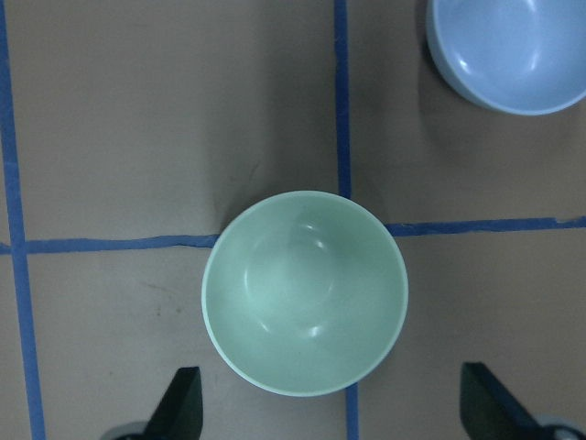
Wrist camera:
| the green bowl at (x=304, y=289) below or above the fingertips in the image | above |
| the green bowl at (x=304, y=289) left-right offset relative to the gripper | 0.3 inches to the left |
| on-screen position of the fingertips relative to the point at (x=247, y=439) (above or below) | above |
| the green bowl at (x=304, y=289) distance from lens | 12.7 inches |
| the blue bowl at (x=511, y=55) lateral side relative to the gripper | right |
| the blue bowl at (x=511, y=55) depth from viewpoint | 12.8 inches |
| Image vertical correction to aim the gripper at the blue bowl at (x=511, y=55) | up |
